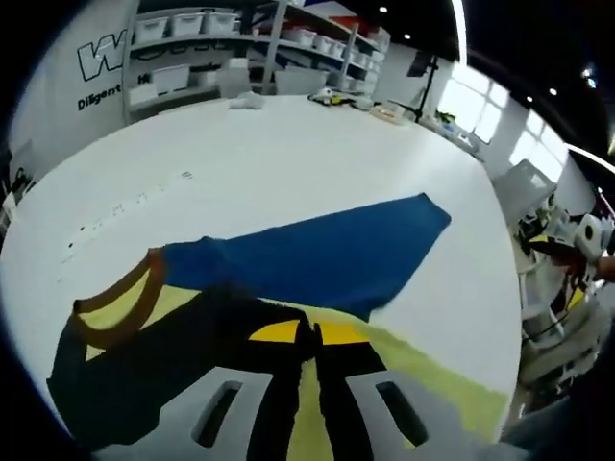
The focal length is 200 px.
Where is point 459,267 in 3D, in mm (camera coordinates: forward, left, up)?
(243, -222, -56)

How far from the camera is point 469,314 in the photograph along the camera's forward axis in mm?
186

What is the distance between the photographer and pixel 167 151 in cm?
32.7

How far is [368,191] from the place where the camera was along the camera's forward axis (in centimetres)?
33.0

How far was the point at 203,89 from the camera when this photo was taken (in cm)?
137.4

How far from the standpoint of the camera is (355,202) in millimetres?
300

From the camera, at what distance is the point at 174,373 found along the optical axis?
0.097m

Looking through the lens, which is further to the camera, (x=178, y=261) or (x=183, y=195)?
(x=183, y=195)

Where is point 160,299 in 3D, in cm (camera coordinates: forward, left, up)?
(13.6, 13.3, -6.1)

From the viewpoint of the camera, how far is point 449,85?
3.184m

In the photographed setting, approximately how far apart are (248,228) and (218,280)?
0.250 feet

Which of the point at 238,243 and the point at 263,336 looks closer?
the point at 263,336

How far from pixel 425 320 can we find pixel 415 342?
0.030 meters

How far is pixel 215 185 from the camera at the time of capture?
267mm

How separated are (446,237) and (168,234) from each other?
399 millimetres

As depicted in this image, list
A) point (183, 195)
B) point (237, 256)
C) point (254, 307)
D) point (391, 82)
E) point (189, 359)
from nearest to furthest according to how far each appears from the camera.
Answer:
point (189, 359), point (254, 307), point (237, 256), point (183, 195), point (391, 82)

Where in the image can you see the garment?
(317, 264)

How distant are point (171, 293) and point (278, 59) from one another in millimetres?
3310
